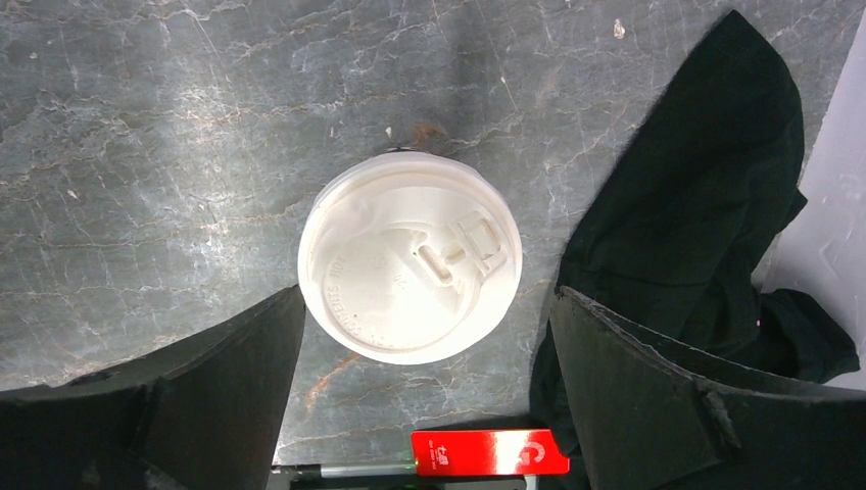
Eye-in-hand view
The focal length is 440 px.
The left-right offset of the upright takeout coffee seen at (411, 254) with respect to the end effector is 0.6 cm left.
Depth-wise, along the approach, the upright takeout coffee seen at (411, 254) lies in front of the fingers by 2.1 cm.
